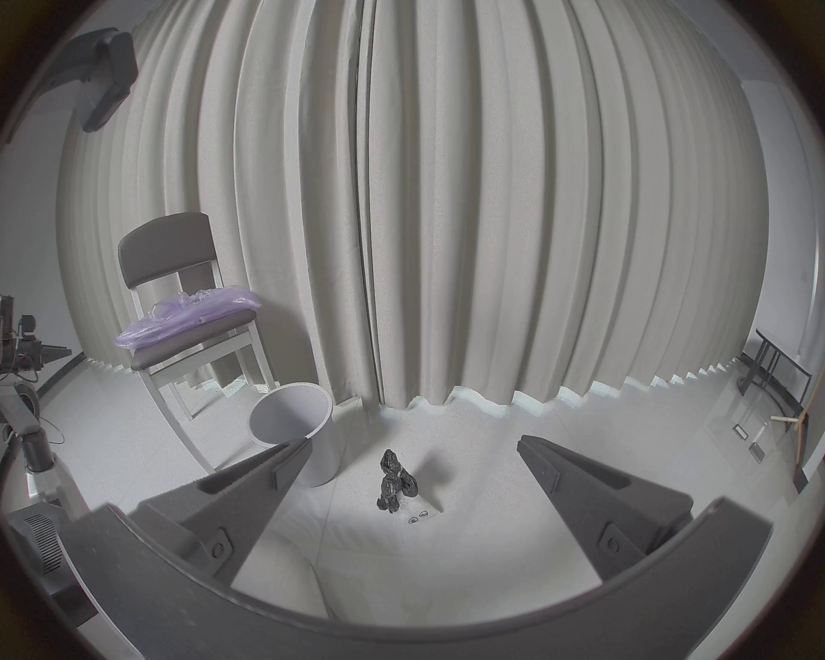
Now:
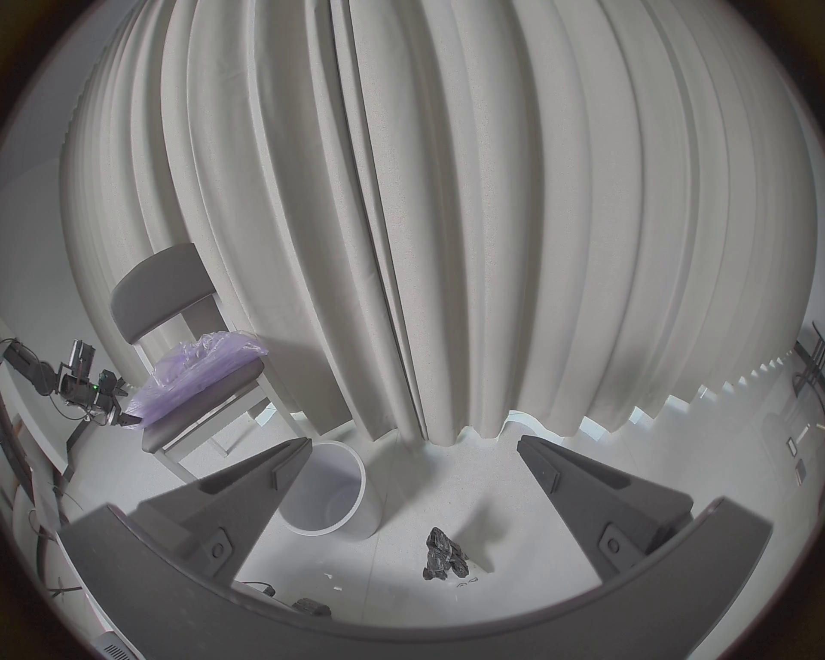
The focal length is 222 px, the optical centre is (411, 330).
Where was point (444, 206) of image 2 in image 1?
[409, 210]
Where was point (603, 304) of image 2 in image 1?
[518, 285]
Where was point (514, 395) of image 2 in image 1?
[458, 371]
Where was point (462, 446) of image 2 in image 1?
[414, 411]
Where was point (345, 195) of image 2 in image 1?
[347, 193]
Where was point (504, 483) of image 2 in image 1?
[450, 439]
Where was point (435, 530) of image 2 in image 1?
[387, 452]
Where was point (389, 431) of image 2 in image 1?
[351, 397]
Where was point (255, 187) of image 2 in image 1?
[276, 178]
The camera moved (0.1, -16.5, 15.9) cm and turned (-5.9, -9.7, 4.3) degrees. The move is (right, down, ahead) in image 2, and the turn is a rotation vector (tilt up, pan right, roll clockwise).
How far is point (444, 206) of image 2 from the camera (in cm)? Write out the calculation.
Same point in image 1: (409, 210)
Lens distortion: too large to triangulate
Estimated depth ≈ 37.1 cm
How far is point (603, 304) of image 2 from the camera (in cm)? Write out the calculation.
Same point in image 1: (518, 285)
Lens distortion: too large to triangulate
Estimated depth ≈ 36.8 cm
